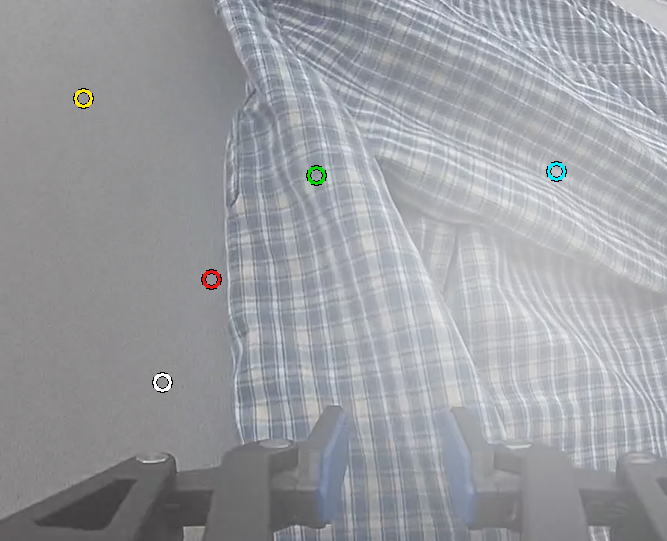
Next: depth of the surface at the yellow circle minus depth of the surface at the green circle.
0.045 metres.
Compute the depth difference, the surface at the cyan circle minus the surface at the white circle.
0.057 metres.
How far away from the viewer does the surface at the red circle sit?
0.211 metres.
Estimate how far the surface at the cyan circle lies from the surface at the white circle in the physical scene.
0.193 metres.
